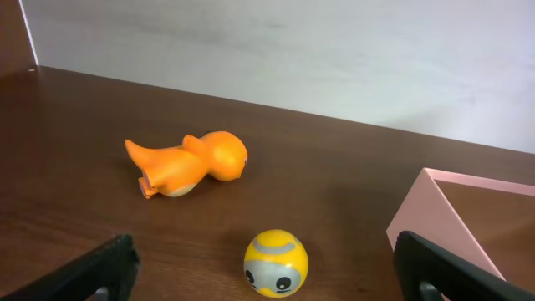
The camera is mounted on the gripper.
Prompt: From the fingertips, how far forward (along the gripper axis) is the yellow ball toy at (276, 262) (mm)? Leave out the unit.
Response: 91

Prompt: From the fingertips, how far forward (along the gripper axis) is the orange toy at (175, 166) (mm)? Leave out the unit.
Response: 196

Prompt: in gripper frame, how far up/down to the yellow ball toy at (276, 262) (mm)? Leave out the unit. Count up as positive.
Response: -110

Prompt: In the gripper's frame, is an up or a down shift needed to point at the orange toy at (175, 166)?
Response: down

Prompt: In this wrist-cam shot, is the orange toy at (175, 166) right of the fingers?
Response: no

